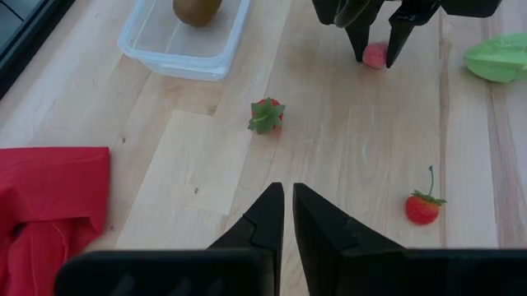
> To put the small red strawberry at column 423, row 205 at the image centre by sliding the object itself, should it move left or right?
left
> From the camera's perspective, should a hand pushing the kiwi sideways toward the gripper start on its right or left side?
left
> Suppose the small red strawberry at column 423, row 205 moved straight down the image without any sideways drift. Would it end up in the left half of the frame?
no
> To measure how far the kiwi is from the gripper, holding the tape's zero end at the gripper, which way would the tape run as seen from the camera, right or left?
left
